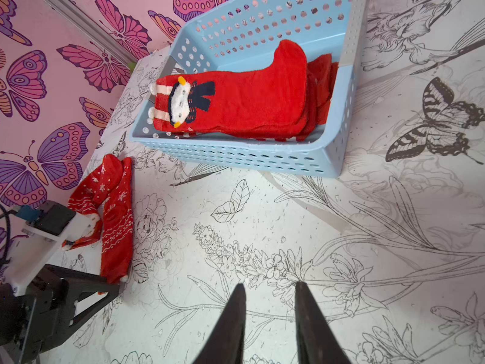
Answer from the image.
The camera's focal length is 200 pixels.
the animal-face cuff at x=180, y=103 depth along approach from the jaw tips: 0.252 m.
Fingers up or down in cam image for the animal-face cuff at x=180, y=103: Up.
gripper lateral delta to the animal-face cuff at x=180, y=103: 0.134 m left.
